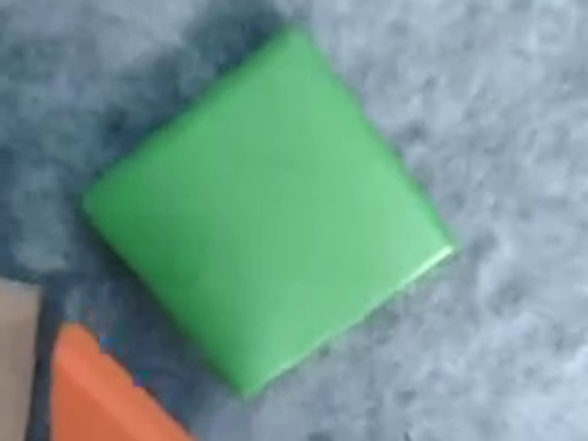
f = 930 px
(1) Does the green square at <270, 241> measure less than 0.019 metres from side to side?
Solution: no
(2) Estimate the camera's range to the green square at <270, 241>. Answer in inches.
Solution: 4.7 inches
